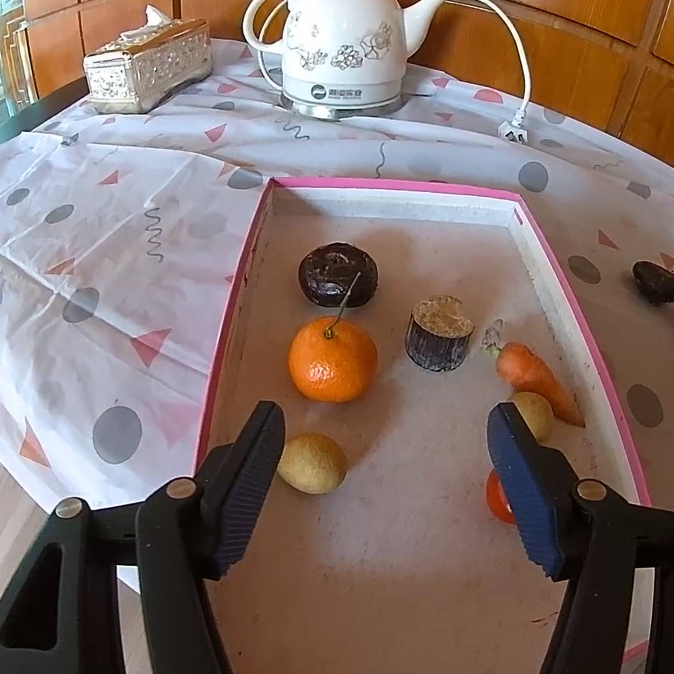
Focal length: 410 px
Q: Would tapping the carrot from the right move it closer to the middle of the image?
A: Yes.
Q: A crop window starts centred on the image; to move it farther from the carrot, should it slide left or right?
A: Left.
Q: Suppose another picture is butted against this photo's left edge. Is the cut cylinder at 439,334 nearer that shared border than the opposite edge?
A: No.
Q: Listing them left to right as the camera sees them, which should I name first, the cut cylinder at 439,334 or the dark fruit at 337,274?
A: The dark fruit.
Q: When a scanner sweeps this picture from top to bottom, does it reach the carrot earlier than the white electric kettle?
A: No.
